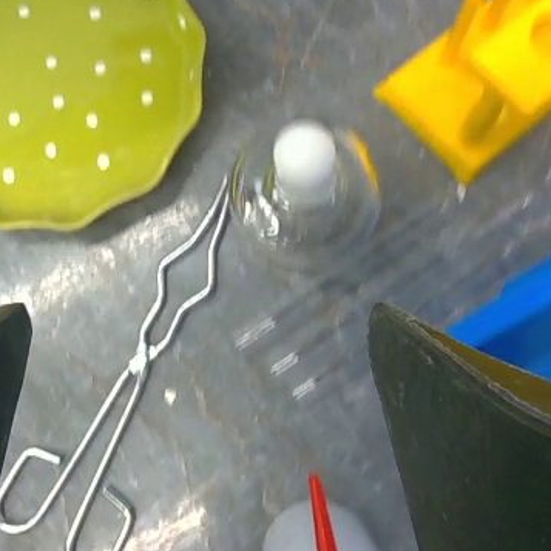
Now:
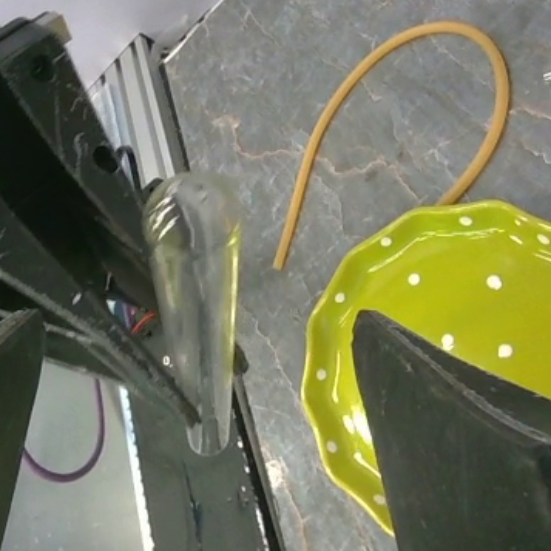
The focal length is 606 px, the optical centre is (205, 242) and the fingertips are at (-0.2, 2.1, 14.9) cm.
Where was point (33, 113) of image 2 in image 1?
out of view
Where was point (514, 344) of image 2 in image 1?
[107, 62]
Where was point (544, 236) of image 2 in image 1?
out of view
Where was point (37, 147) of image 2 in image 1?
out of view
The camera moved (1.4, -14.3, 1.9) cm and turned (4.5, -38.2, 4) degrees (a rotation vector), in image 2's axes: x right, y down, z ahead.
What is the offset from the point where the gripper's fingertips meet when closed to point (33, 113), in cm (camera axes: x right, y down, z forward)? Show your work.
In image 1: out of view, so can't triangulate
Depth ~ 17.5 cm
Right of the camera = (x - centre x) * depth / focal length = (33 - 205) * 17.5 / 606 = -5.0 cm
Down from the camera = (y - centre y) * depth / focal length = (113 - 242) * 17.5 / 606 = -3.7 cm
Offset = (right, down, depth) - fingertips = (-5.0, -3.7, 17.5) - (-0.2, 2.1, 14.9) = (-4.8, -5.8, 2.6) cm
Would the fingertips close on that exact spot? no
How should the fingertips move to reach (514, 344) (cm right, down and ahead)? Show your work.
In image 1: (107, 62)
Lens distortion: small
With the camera's turn undone = (107, 62) rotated by (-4.5, 38.2, -4) degrees = (525, 89)
Parallax in y = 89 - 344 = -255 px
Pixels from centre = 89 - 242 = -153 px
Depth = (focal length * move down - pixels from centre * move ahead) / parallax = (606 * (-14.3) - (-153) * 1.9) / (-255) = (-8665.8 - (-290.7)) / (-255) = -8375.1 / (-255) = 32.8 cm
Right of the camera ~ 16.9 cm
Down from the camera ~ 5.6 cm
Offset = (right, down, depth) - fingertips = (16.9, 5.6, 32.8) - (-0.2, 2.1, 14.9) = (17.1, 3.5, 17.9) cm
Would the fingertips close on that exact spot? no
